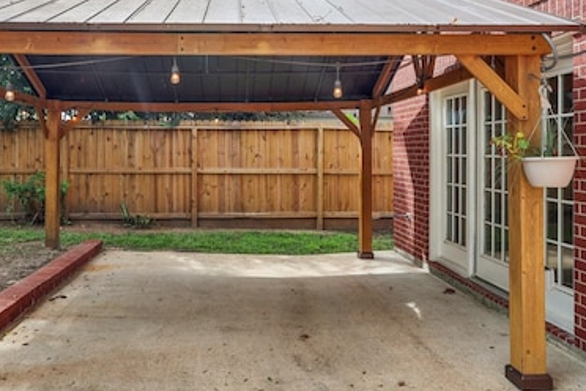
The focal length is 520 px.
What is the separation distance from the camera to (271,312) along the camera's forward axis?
16.4 feet

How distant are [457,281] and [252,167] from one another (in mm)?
4743

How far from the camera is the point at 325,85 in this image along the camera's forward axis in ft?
23.2

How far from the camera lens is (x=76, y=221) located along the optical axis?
30.8 feet

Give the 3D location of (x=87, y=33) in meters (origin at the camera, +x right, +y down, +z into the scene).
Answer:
(-1.32, -1.03, 3.17)

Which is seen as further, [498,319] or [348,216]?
[348,216]

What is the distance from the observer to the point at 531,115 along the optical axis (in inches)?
133

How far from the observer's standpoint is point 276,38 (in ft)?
10.8

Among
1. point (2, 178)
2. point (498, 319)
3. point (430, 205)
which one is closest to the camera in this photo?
point (498, 319)

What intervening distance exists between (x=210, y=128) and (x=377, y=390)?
6.82 meters

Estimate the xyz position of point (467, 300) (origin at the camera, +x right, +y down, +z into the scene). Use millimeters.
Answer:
(1734, 1036, 5467)

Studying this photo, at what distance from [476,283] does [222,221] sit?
5.29 m

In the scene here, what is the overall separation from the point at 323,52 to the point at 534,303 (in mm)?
2083

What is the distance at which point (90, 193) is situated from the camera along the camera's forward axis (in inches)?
371

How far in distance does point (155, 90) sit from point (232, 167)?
2.94 metres

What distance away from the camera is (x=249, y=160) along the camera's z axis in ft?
31.6

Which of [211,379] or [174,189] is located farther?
[174,189]

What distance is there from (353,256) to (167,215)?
3.75 meters

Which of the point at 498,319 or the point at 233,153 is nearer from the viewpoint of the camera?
the point at 498,319

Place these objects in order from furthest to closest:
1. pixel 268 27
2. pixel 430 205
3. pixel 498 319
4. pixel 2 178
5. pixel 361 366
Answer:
pixel 2 178 > pixel 430 205 > pixel 498 319 > pixel 361 366 > pixel 268 27

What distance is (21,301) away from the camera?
4.63 m

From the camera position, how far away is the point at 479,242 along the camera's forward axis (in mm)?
5672

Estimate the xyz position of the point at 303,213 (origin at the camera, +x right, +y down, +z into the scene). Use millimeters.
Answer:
(172, 320, 9854)
